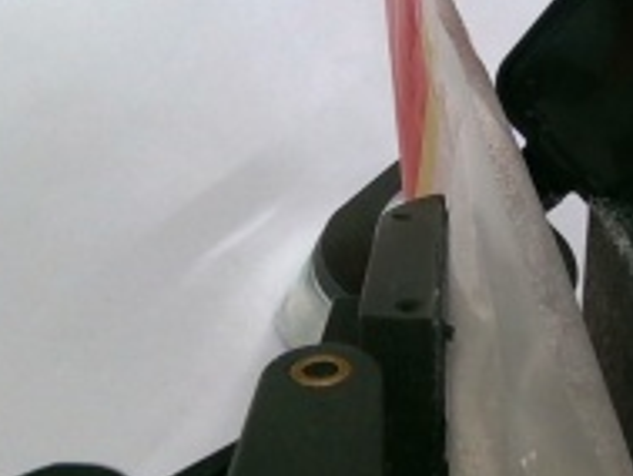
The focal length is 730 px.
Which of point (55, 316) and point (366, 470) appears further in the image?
point (55, 316)

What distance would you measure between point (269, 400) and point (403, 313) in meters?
0.018

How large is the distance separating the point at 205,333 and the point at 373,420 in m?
0.222

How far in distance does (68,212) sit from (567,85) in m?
0.188

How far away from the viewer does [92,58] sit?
316 millimetres

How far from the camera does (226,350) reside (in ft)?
0.930

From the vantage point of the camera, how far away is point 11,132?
29.6 cm

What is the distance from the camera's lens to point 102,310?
0.280 metres

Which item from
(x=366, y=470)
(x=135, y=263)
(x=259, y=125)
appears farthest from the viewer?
(x=259, y=125)

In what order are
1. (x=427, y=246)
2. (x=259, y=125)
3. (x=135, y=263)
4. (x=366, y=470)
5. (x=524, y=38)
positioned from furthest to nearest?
(x=259, y=125)
(x=135, y=263)
(x=524, y=38)
(x=427, y=246)
(x=366, y=470)

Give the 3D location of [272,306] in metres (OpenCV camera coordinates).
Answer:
(-0.016, 0.027, 0.294)

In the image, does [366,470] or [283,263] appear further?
[283,263]

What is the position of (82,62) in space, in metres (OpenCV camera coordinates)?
(-0.093, -0.071, 0.314)

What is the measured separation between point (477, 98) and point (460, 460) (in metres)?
0.059

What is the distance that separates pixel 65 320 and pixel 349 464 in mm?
232

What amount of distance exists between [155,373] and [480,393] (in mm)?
210

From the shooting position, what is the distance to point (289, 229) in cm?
30.7

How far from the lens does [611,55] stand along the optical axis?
0.203m

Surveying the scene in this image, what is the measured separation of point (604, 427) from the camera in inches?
2.81

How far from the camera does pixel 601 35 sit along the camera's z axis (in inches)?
7.98

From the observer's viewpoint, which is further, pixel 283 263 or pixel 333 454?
pixel 283 263

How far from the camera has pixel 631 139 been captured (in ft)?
0.695

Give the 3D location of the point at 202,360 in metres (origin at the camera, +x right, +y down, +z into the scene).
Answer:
(-0.041, 0.046, 0.280)
